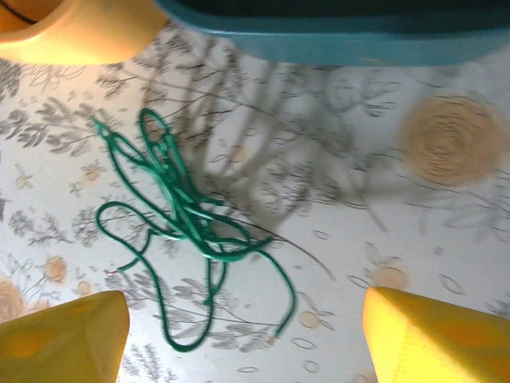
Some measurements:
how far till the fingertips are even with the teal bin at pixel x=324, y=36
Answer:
approximately 3.3 cm
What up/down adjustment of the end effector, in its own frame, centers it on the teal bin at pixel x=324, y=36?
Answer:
6.9 cm up
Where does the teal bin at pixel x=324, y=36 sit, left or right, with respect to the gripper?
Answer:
right
